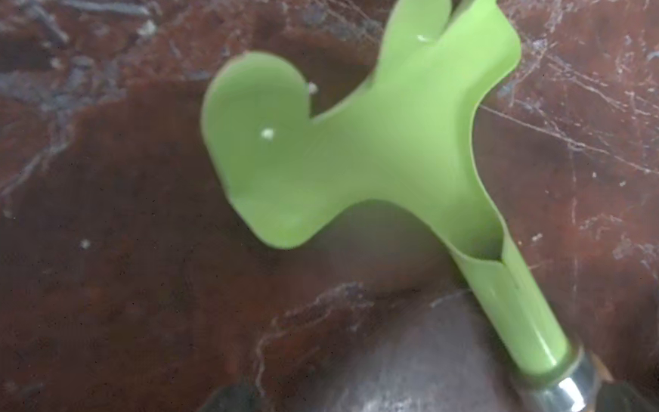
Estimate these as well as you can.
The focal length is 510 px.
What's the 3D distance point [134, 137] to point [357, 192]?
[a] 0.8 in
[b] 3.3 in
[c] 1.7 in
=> [c] 1.7 in
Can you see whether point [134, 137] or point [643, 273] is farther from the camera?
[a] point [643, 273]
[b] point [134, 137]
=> [a] point [643, 273]
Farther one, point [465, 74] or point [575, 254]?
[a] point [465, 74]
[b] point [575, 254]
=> [b] point [575, 254]
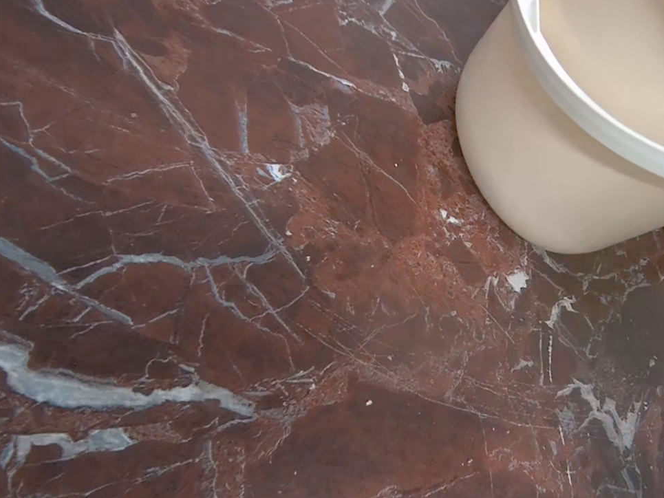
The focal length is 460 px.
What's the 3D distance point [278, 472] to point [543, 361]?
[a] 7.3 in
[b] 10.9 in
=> [a] 7.3 in
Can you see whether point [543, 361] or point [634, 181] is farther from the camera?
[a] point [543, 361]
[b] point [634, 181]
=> [a] point [543, 361]
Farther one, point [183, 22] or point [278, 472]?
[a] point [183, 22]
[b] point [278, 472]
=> [a] point [183, 22]
